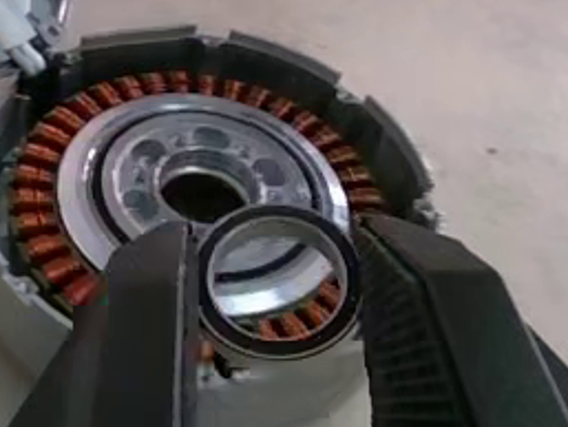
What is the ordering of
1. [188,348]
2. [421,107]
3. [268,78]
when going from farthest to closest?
[421,107] > [268,78] > [188,348]

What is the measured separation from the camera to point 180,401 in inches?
2.65

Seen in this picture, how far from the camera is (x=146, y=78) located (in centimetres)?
20.0

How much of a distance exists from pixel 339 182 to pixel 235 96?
33 millimetres

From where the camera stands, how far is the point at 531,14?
311 millimetres

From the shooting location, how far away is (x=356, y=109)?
0.205m

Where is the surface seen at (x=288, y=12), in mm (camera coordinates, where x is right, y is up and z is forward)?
(1, 63, 275)

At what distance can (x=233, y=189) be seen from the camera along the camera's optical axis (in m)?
0.188

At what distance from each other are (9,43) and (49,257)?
0.050 meters

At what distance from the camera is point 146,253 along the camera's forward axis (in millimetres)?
88

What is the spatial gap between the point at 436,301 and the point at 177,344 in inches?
0.89

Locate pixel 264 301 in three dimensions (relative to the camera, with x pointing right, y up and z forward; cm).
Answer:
(-0.4, -1.7, 16.8)

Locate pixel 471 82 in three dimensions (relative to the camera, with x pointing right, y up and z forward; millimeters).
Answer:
(57, 40, 274)

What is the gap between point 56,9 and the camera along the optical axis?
19.6cm

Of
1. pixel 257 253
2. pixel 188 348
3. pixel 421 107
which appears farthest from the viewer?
pixel 421 107

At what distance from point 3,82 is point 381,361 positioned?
0.160m

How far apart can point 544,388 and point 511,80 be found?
8.77 inches

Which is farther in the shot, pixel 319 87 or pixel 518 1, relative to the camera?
pixel 518 1

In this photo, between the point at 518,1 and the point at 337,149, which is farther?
the point at 518,1

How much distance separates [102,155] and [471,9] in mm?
170

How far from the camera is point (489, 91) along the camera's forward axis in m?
0.274

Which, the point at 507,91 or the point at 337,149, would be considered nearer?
the point at 337,149

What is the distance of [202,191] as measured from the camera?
188 millimetres
